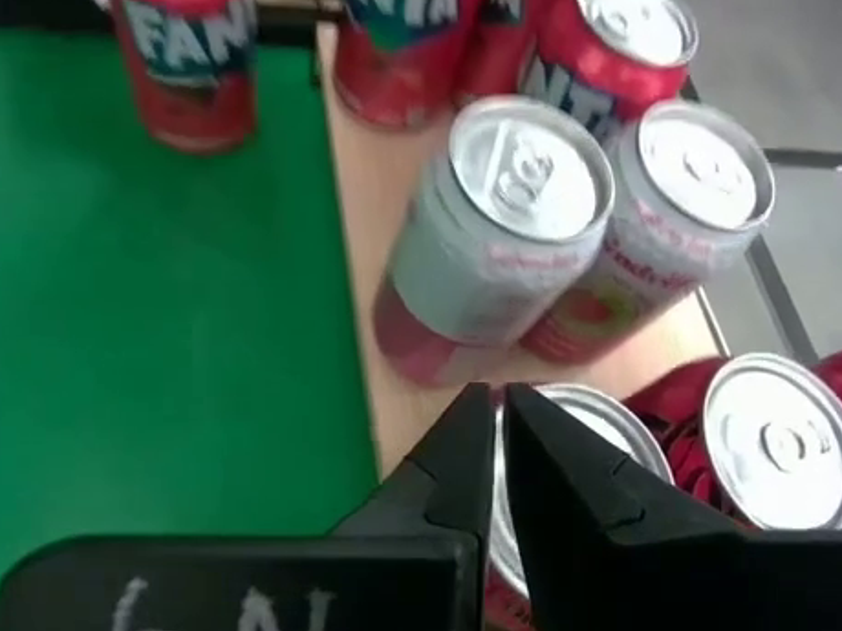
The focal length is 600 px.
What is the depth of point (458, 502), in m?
0.064
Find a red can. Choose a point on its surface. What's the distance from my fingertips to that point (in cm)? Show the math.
Where the fingertips would meet: at (509, 412), depth ≈ 10.9 cm
Red can: at (193, 61), depth ≈ 28.0 cm
Ahead = object depth - fingertip depth = 28.0 - 10.9 = 17.1 cm
Right of the fingertips ≈ -13.3 cm
Down from the fingertips ≈ -13.7 cm
Distance = sqrt(ahead^2 + right^2 + down^2) = sqrt(17.1^2 + (-13.3)^2 + (-13.7)^2) = 25.6 cm
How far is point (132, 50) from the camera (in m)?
0.279
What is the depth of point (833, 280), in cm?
170.5
